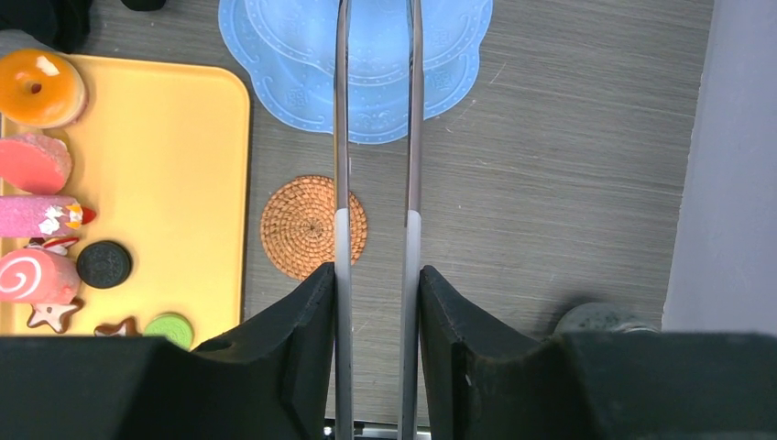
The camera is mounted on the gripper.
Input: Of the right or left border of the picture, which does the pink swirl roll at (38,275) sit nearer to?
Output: left
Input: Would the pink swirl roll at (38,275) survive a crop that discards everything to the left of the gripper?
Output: no
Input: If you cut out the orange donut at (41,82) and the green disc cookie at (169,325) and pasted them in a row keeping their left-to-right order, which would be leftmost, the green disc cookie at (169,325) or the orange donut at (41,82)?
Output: the orange donut
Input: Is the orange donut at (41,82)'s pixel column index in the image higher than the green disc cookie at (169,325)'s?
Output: no
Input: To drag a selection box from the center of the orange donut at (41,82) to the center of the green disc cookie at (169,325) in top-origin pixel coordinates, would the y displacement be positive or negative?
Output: positive
